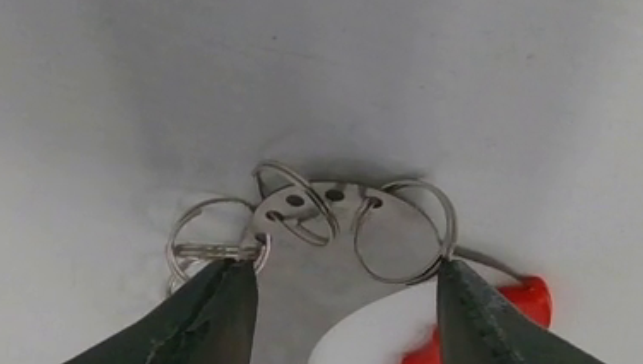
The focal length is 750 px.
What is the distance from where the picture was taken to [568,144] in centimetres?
13.8

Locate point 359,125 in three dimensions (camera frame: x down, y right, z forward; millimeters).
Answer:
(-11, 8, 144)

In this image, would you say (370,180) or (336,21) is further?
(370,180)

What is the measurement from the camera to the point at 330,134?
148 mm

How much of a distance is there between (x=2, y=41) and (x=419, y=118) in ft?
0.266

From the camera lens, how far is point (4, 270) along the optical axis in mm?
226

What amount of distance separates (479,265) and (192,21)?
89 millimetres

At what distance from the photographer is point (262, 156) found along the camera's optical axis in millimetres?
158

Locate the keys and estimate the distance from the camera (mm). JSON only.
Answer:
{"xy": [317, 282], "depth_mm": 193}

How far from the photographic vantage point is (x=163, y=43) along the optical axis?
0.137m

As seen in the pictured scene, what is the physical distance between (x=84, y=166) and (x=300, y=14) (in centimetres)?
7.4

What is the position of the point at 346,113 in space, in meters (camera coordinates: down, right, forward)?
(-0.013, 0.005, 0.143)

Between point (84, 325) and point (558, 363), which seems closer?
point (558, 363)

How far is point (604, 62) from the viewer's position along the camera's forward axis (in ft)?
0.399

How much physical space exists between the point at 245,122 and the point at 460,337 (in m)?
0.062

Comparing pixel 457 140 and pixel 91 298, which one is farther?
pixel 91 298

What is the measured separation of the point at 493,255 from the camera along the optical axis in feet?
0.569

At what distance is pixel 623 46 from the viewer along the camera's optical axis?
11.8 centimetres
